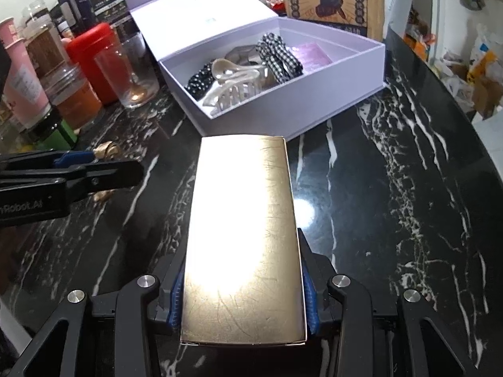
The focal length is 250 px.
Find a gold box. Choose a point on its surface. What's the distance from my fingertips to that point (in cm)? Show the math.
Where the fingertips would meet: at (246, 236), depth ≈ 12.9 cm
Gold box: at (243, 268), depth ≈ 8.6 cm
Ahead = object depth − fingertip depth = 8.6 − 12.9 = -4.3 cm
Right of the fingertips ≈ -0.1 cm
Down from the fingertips ≈ 0.0 cm
Distance = √(ahead² + right² + down²) = √((-4.3)² + (-0.1)² + 0.0²) = 4.3 cm
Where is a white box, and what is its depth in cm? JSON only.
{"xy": [190, 16], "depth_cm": 36.7}
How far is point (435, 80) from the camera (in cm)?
25.4
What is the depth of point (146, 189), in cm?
23.1
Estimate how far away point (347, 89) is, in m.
0.229
